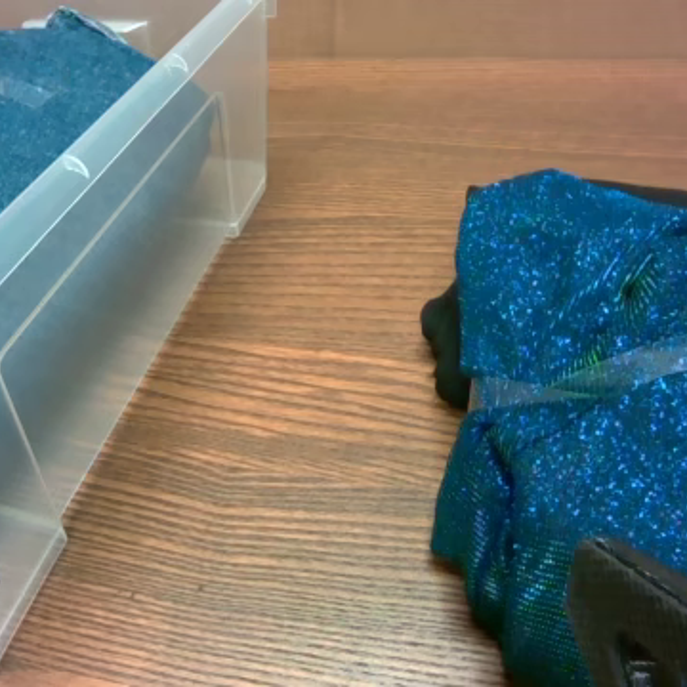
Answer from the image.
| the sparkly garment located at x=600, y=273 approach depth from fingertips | 12.9 centimeters |
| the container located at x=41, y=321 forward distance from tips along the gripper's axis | 10.6 centimeters |
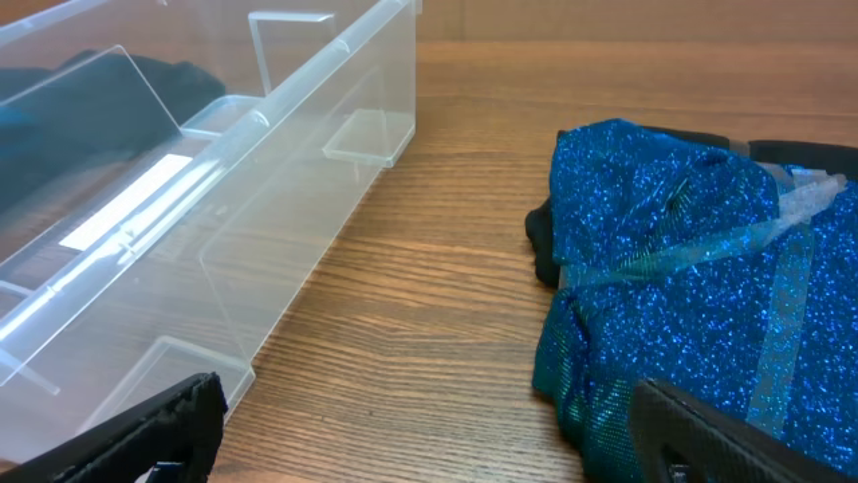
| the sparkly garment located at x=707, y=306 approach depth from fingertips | 7.7 centimeters |
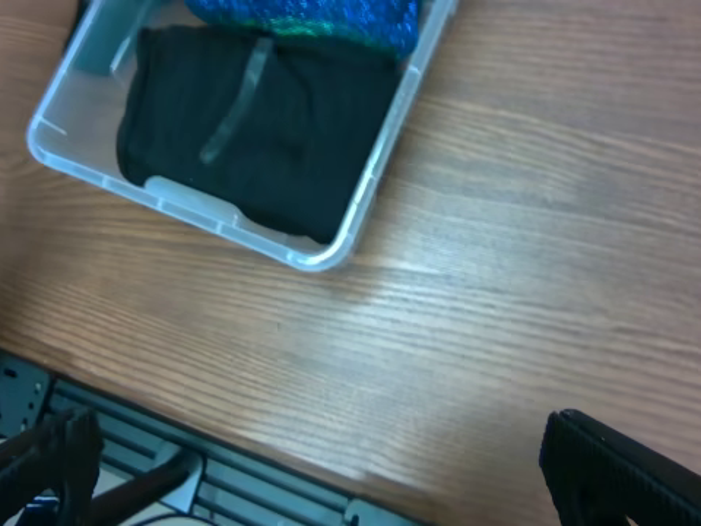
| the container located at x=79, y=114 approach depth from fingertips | 34.2 centimeters |
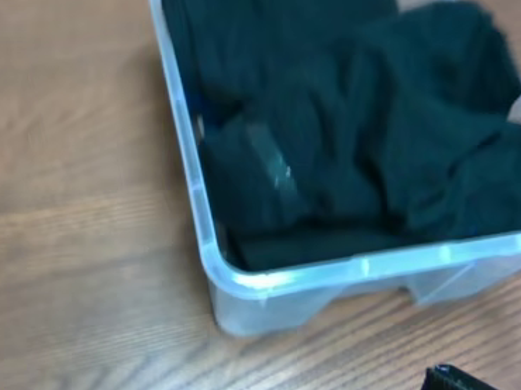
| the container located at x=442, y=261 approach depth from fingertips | 15.3 centimeters |
